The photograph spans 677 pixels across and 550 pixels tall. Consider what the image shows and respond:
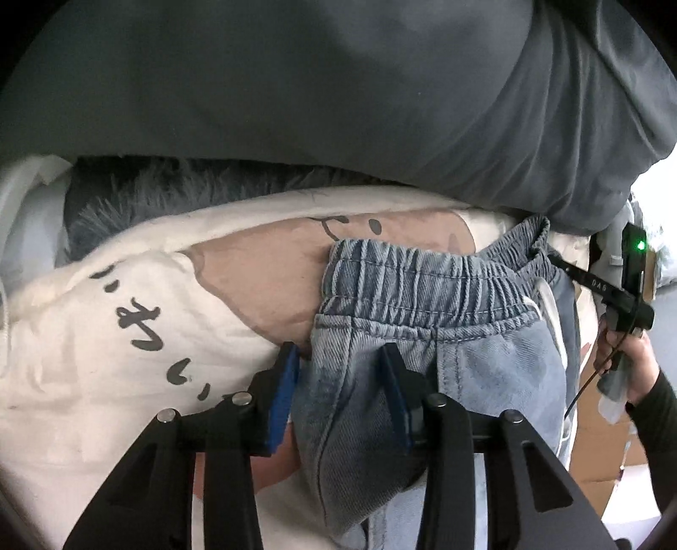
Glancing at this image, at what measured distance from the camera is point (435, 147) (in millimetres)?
114

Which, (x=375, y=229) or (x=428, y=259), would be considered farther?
(x=375, y=229)

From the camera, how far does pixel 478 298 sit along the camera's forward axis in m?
0.119

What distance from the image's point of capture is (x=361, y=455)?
8.9 cm

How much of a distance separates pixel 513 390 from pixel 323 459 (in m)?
0.093

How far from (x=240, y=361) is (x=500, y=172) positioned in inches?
7.69

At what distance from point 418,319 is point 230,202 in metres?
0.110

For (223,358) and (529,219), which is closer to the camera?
(223,358)

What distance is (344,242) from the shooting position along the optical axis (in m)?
0.128

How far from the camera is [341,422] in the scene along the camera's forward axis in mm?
98

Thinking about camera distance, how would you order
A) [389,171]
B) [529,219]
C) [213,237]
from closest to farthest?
[213,237], [389,171], [529,219]

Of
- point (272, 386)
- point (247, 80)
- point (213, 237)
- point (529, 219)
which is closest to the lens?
point (247, 80)

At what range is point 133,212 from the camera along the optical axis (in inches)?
3.69

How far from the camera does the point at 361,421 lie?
9.7 cm

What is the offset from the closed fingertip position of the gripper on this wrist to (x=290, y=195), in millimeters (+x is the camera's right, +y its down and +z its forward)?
(-26, -84, 8)

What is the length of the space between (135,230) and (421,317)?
14.0 centimetres

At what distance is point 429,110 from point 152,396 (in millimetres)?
162

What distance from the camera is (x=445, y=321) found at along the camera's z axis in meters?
0.117

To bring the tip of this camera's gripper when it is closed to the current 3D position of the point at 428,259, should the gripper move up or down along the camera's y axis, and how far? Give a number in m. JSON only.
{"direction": "up", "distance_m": 0.046}

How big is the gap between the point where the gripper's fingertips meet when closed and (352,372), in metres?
0.026

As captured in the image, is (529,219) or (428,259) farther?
(529,219)

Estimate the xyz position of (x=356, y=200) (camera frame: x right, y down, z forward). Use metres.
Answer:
(0.011, -0.051, 0.158)

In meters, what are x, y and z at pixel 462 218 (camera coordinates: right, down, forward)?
(0.109, -0.057, 0.205)

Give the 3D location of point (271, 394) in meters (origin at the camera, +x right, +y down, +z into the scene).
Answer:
(-0.022, 0.038, 0.079)

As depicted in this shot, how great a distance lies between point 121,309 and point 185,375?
3.6 centimetres

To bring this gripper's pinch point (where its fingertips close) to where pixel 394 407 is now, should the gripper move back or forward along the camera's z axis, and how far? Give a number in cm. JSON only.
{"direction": "back", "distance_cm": 4.9}

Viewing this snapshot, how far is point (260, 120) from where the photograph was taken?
81 millimetres
